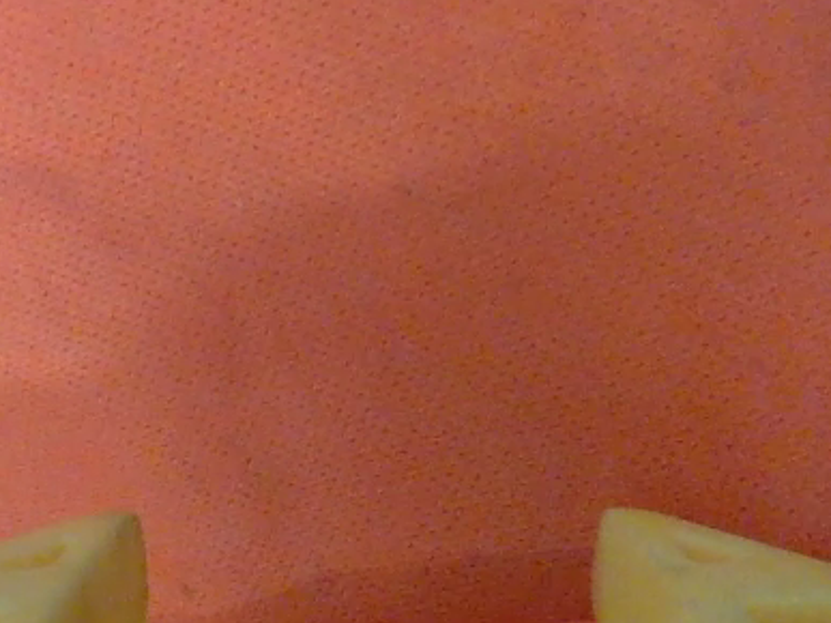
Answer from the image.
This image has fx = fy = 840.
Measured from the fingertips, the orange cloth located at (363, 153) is 5.1 centimeters away.
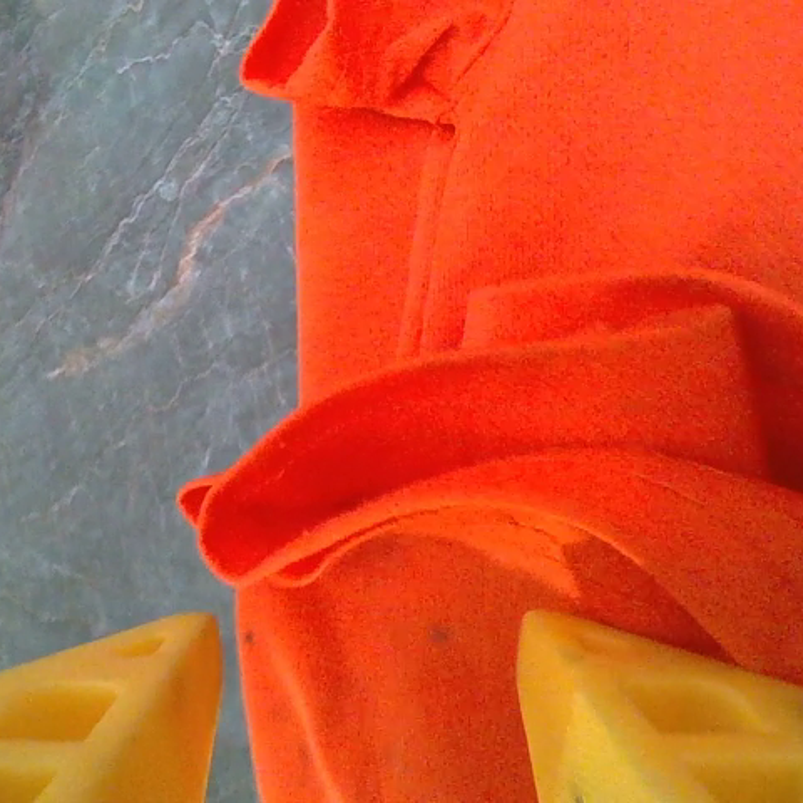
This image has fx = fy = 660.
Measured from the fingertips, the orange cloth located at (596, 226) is 8.0 centimeters away.
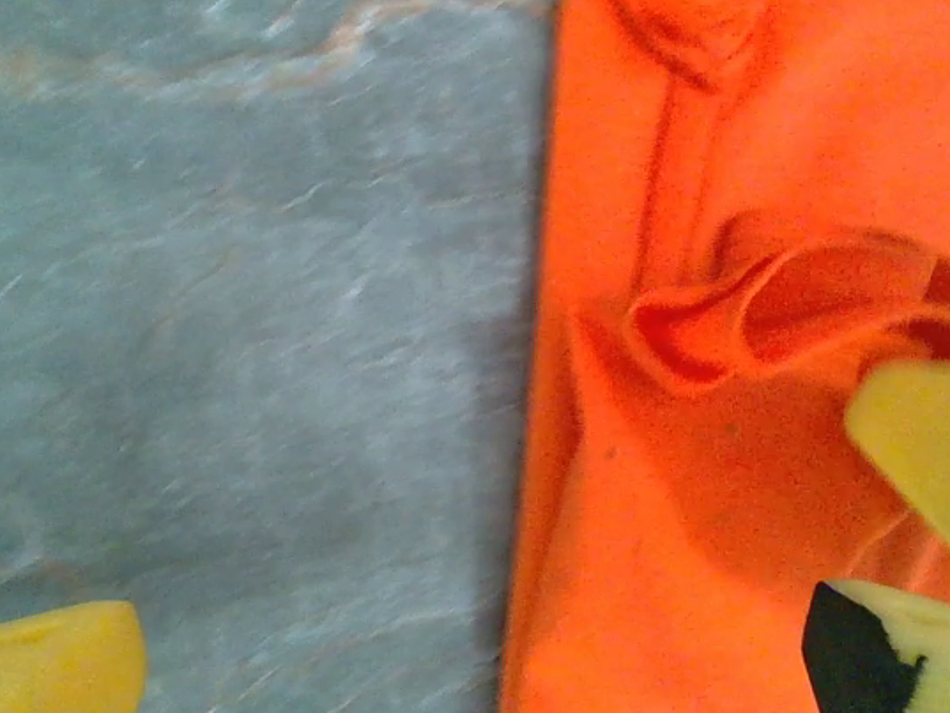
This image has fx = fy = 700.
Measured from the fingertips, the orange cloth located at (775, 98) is 19.2 centimeters away.
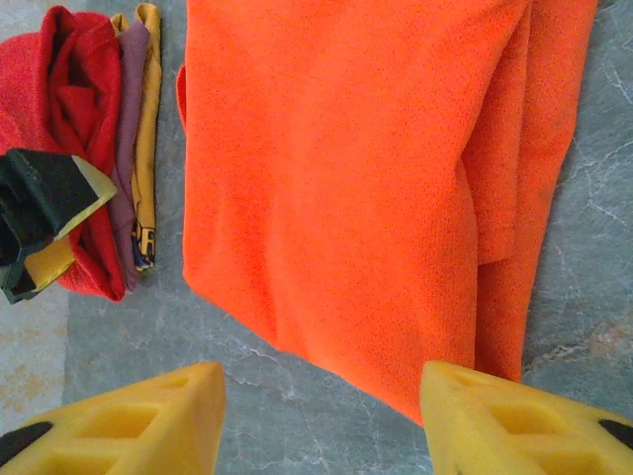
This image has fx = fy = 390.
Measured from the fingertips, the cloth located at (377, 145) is 7.6 centimeters away.
